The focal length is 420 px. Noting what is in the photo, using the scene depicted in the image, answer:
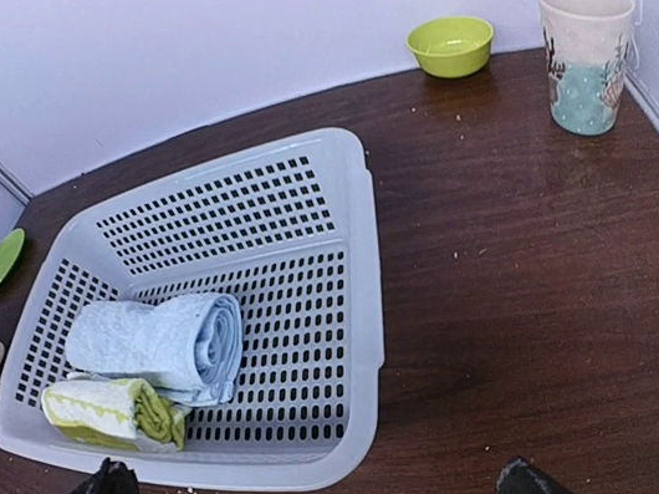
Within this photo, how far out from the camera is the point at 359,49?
1.807 ft

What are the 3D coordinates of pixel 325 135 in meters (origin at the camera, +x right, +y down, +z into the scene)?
(-0.003, -0.089, 0.329)

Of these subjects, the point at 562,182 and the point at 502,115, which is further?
the point at 502,115

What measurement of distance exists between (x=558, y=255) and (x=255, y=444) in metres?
0.29

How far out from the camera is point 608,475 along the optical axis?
8.07 inches

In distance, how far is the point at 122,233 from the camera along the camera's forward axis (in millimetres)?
413

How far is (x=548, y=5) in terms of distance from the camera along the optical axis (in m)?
0.29

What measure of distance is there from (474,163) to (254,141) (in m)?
0.30

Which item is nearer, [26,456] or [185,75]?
[26,456]

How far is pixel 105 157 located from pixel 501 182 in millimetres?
709

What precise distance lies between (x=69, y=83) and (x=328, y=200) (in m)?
0.56

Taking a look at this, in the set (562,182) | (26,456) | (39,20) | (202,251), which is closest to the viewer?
(26,456)

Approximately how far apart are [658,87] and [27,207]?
3.732 feet

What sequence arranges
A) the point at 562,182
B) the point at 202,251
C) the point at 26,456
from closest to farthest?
the point at 26,456, the point at 562,182, the point at 202,251

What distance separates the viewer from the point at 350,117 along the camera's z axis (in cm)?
51.4

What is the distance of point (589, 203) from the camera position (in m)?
0.33

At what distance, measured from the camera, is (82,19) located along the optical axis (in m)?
0.51

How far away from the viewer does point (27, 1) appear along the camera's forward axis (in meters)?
0.47

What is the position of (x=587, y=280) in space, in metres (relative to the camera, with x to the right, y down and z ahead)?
(0.204, 0.024, 0.291)

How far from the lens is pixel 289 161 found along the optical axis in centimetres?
34.9

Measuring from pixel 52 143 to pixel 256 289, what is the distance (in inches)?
24.89

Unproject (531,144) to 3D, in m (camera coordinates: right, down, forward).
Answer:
(0.207, -0.105, 0.392)
